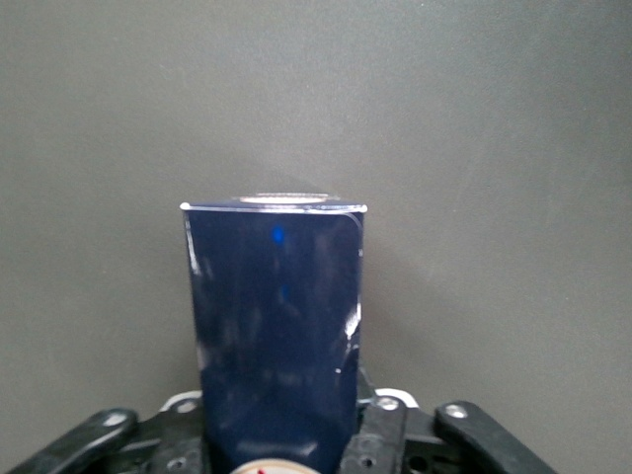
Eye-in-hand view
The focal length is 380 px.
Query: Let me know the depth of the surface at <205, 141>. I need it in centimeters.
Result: Its depth is about 20.8 cm.
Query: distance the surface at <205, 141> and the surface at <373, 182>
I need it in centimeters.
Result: I'd say 9.4 cm.
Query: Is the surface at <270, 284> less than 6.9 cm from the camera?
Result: nope
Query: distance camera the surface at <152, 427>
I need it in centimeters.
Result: It's roughly 10.7 cm from the lens.
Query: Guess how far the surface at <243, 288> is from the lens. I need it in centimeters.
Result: 9.0 cm from the camera.
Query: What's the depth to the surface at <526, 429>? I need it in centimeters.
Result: About 23.2 cm from the camera.
